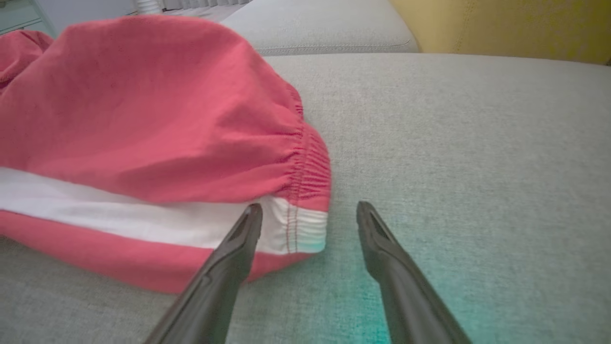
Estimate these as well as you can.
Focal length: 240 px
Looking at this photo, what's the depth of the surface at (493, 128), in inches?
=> 6.8 in
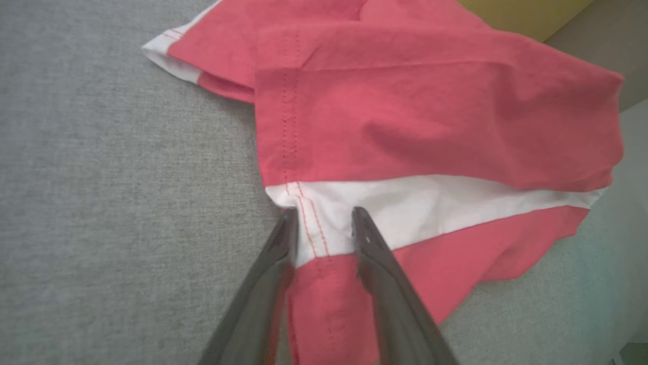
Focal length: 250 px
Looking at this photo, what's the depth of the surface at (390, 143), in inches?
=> 4.6 in
